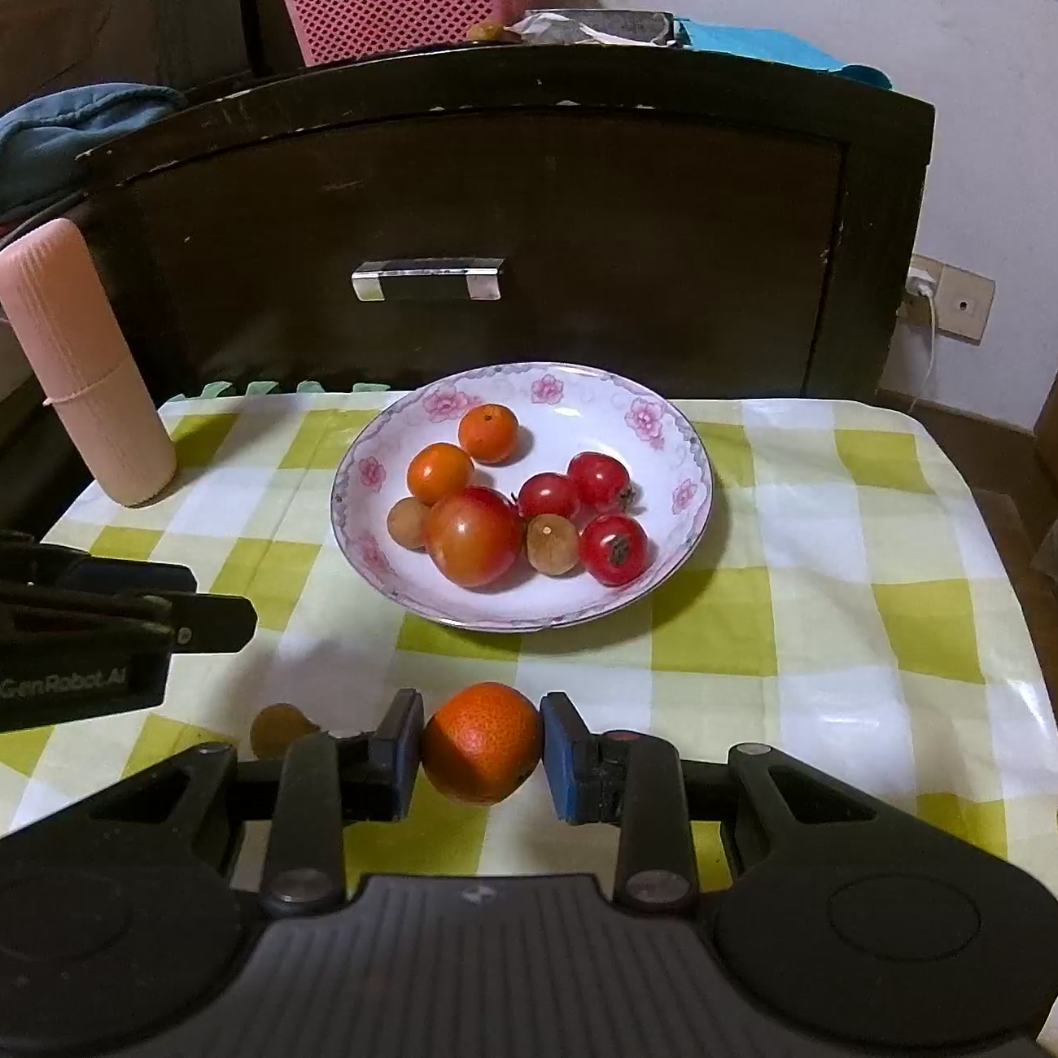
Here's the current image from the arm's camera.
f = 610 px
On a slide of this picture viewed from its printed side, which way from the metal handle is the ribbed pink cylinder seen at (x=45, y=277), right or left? Left
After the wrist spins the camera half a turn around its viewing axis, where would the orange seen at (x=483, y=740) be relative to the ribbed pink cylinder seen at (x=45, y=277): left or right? Left
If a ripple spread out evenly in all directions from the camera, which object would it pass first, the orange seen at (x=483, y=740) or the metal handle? The orange
